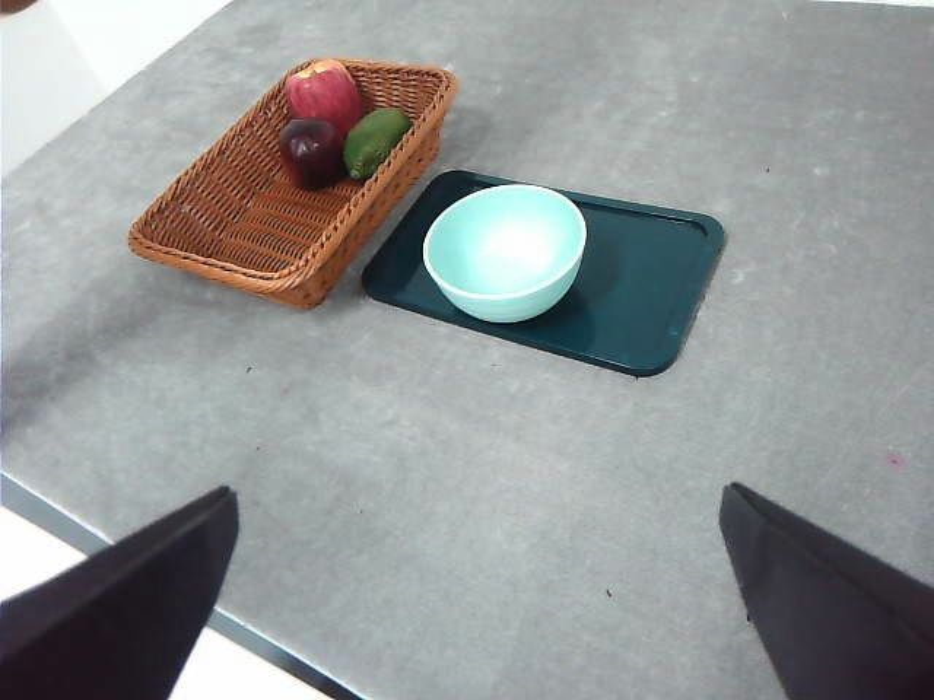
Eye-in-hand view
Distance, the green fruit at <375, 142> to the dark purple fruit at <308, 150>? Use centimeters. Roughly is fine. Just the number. 6
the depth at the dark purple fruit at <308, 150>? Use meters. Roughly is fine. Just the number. 0.59
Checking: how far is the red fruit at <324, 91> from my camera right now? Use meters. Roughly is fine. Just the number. 0.62
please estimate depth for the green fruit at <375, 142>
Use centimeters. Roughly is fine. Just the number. 59
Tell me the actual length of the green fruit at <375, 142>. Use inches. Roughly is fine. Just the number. 3
